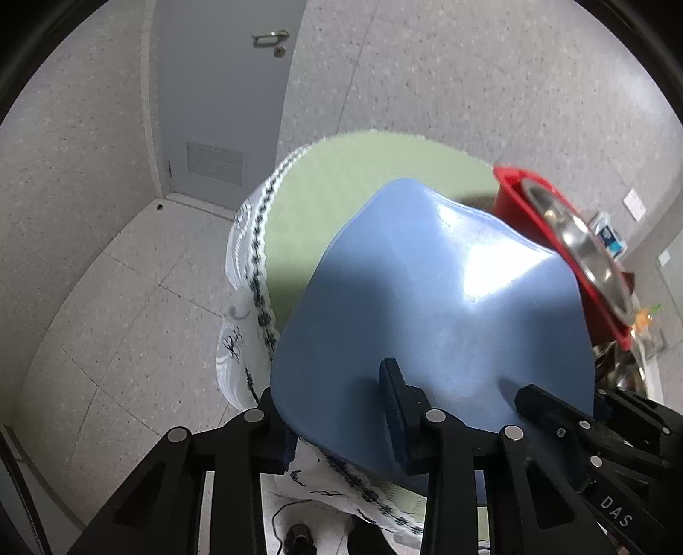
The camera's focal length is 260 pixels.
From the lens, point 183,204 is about one thousand four hundred ten millimetres away.
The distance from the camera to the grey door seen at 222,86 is eight hundred thirty-six millimetres.
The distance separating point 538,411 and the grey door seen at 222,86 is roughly one thousand four hundred seventeen millimetres.
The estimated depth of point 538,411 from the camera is one hundred thirty millimetres.
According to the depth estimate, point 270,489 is seven hundred seventy-six millimetres from the camera.
